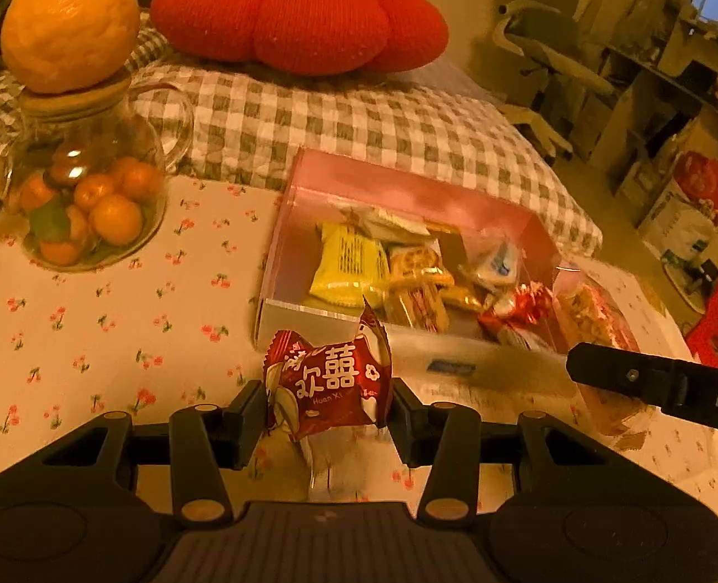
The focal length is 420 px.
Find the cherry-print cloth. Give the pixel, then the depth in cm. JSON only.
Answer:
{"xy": [76, 332], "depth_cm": 22.1}

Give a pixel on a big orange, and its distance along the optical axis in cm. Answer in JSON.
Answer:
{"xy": [68, 20], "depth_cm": 14.9}

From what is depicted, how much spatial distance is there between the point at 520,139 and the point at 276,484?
507mm

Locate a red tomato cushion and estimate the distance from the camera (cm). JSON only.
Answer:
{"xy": [300, 15], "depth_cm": 32.1}

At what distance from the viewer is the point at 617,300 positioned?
0.43 metres

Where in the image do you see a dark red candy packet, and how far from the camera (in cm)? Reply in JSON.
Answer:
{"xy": [327, 388], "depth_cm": 13.3}

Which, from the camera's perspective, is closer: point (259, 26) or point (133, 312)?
point (133, 312)

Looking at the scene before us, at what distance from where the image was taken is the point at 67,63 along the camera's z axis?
6.58 inches

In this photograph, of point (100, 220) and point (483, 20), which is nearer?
point (100, 220)

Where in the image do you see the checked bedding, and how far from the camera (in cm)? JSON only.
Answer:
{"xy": [355, 121], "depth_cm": 39.1}

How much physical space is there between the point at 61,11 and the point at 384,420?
262 mm

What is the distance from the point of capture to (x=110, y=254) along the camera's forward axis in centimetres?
26.6

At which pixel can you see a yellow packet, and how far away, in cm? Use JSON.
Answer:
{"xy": [349, 262], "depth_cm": 29.9}

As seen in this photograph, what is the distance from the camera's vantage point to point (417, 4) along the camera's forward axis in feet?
1.32

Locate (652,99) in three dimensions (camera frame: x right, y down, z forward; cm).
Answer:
(168.5, -106.6, 170.3)

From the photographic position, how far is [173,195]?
336 millimetres

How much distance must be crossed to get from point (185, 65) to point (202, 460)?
1.473ft

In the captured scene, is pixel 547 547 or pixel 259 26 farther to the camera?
pixel 259 26

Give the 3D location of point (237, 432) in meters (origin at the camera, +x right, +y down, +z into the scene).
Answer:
(-0.032, 0.038, 0.103)

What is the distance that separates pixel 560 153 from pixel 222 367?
7.070 ft

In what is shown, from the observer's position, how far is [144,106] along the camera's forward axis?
322mm

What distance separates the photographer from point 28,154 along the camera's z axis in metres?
0.20

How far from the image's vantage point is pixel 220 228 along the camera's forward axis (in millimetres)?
322
